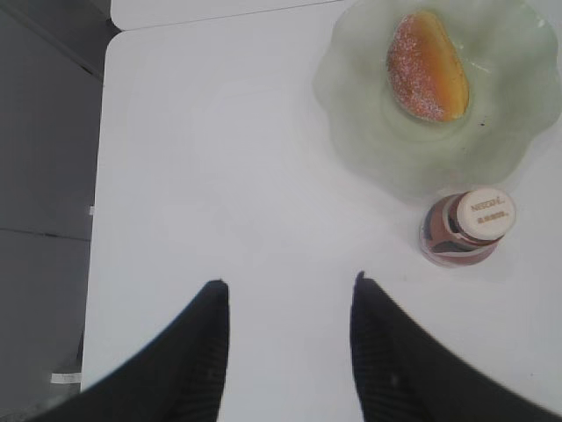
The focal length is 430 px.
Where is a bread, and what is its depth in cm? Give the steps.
Location: (426, 74)
Opposite edges: (405, 18), (443, 120)
Size in the image = sqrt((443 - 405)**2 + (120 - 18)**2) = 109 px
Actual size ~ 10.7 cm
Depth = focal length * actual size / size in the image = 430 * 10.7 / 109 = 42.2 cm
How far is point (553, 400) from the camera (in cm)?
37.8
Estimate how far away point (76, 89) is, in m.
1.092
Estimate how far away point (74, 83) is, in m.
1.080
